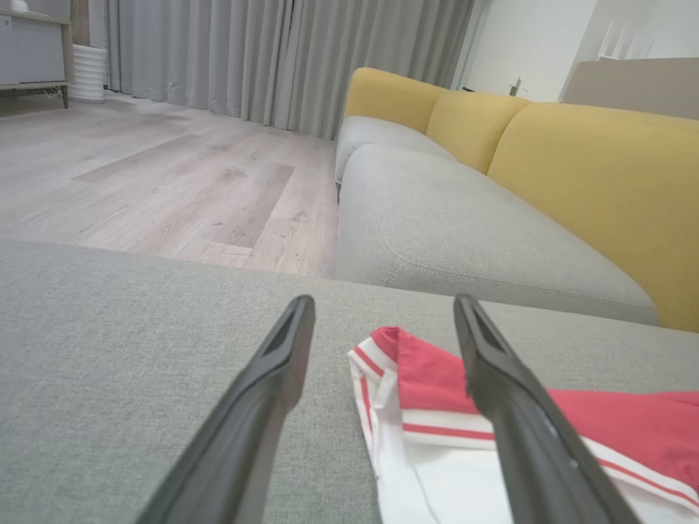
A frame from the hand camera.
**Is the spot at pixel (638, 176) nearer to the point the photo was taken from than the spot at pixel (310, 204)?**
Yes

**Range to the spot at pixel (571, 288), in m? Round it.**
It's about 0.55 m away.

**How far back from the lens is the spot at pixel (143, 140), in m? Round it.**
Somewhere near 2.07 m.

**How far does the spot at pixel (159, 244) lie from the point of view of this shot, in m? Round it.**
Around 1.09 m.

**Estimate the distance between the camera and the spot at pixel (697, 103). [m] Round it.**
The spot at pixel (697, 103) sits about 0.93 m away.

